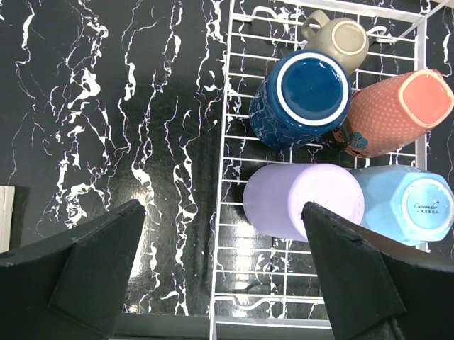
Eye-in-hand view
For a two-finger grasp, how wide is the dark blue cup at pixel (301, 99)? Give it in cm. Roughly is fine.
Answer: about 8 cm
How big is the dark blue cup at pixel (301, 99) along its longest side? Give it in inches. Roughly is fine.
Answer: about 4 in
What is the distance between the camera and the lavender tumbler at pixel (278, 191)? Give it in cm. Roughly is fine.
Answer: about 22 cm
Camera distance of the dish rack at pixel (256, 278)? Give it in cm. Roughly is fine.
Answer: about 37 cm
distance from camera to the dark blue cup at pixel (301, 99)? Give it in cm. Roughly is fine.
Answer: about 25 cm
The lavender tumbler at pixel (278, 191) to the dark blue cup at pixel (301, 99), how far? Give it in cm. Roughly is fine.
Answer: about 9 cm
